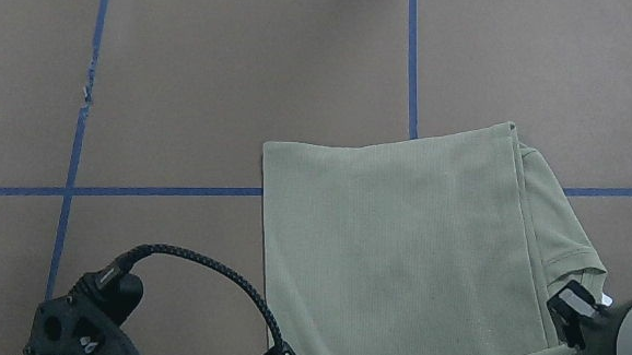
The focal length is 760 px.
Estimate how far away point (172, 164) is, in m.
0.908
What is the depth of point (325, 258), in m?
0.859
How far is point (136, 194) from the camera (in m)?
0.893
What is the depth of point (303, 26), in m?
0.981
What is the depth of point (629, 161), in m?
0.919
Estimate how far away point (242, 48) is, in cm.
97.3
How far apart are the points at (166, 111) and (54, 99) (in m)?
0.139
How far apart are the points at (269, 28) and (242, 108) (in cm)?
12.3
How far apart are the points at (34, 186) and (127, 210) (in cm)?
11.6
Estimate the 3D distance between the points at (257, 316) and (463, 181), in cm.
28.0
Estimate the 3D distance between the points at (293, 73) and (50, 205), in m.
0.327
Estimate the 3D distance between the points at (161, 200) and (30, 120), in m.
0.204
